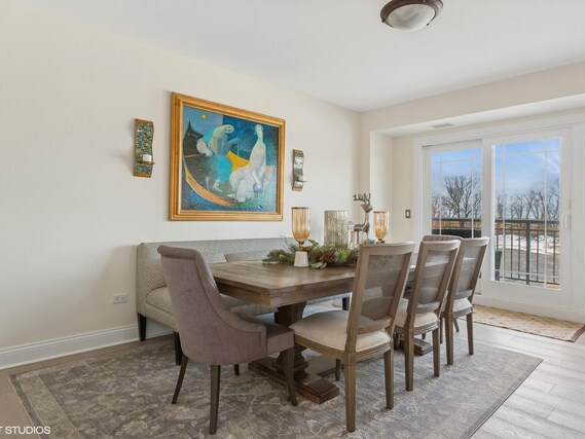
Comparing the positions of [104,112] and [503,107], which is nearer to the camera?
[104,112]

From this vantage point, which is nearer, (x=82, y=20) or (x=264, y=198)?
(x=82, y=20)

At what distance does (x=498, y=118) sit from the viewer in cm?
435

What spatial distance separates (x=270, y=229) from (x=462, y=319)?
2281mm

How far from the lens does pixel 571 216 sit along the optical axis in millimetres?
3949

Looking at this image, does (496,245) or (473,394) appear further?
(496,245)

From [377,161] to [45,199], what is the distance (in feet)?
13.1

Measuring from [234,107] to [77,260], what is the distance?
6.67ft

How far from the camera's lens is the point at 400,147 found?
5477 mm

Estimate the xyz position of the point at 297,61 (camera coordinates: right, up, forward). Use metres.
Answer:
(0.05, 1.50, 3.55)

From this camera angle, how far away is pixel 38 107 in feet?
8.97

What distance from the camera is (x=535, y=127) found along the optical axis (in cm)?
418

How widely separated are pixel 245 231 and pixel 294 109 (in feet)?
5.23

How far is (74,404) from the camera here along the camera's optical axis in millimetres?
2106

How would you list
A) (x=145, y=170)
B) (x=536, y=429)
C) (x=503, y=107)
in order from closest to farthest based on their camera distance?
1. (x=536, y=429)
2. (x=145, y=170)
3. (x=503, y=107)

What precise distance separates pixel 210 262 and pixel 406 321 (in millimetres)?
1735

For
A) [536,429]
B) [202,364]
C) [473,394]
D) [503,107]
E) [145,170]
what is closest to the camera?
[536,429]

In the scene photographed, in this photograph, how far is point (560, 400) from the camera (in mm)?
2200

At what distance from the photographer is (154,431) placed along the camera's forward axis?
185cm

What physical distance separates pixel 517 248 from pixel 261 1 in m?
3.85

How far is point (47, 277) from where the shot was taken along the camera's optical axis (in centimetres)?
279

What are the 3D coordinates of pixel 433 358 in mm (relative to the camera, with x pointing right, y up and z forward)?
(974, -960, 2589)

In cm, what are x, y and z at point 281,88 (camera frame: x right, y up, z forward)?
(-13, 149, 429)
